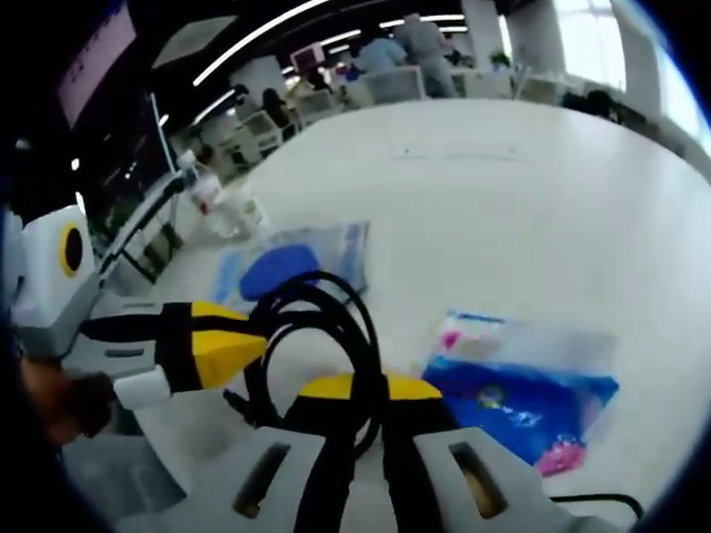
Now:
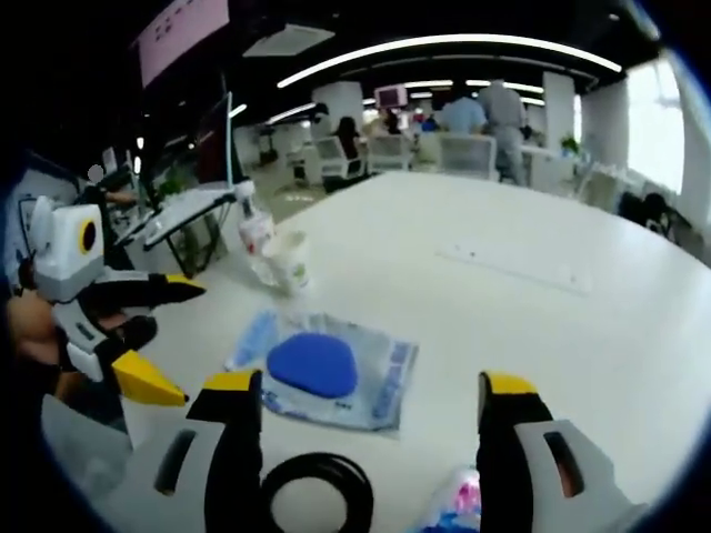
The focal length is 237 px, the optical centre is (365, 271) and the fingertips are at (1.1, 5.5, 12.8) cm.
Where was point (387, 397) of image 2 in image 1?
[348, 264]
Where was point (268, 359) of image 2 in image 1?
[240, 286]
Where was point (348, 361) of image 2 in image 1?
[308, 255]
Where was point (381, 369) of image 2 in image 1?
[338, 249]
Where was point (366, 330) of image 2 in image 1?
[319, 229]
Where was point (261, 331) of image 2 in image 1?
[229, 269]
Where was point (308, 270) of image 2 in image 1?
[259, 205]
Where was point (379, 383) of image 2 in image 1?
[339, 259]
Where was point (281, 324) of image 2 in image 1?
[246, 255]
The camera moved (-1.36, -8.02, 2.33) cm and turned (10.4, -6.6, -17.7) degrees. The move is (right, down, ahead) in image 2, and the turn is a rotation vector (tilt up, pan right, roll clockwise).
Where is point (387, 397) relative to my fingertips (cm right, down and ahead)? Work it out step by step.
Match in image 1: (348, 264)
Lens distortion: too large to triangulate
Depth ≈ 19.2 cm
Right of the camera ≈ 1.9 cm
Down from the camera ≈ 11.4 cm
Offset = (right, down, depth) - fingertips = (1.9, 11.4, 19.2) - (1.1, 5.5, 12.8) = (0.8, 5.9, 6.4) cm
Would closing now pinch that exact spot? no
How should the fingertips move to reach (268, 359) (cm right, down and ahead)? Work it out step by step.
Match in image 1: (240, 286)
Lens distortion: too large to triangulate
Depth ≈ 24.7 cm
Right of the camera ≈ -11.5 cm
Down from the camera ≈ 10.3 cm
Offset = (right, down, depth) - fingertips = (-11.5, 10.3, 24.7) - (1.1, 5.5, 12.8) = (-12.6, 4.8, 11.9) cm
Would closing now pinch that exact spot? no
